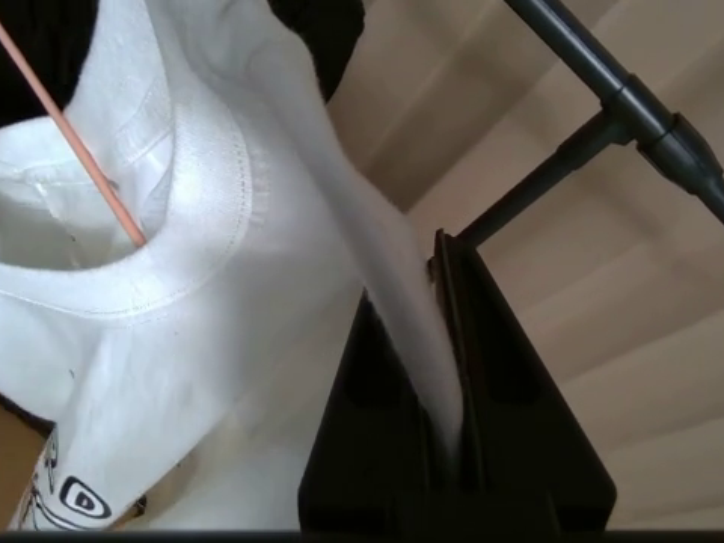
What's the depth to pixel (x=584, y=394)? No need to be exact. Roughly 79 cm
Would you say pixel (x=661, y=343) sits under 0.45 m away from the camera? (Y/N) N
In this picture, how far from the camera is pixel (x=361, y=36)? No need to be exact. Roughly 63 cm
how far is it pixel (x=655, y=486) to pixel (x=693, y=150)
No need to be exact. Roughly 78 cm
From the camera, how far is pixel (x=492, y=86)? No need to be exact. Roughly 58 cm
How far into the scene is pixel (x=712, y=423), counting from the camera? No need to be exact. Roughly 71 cm
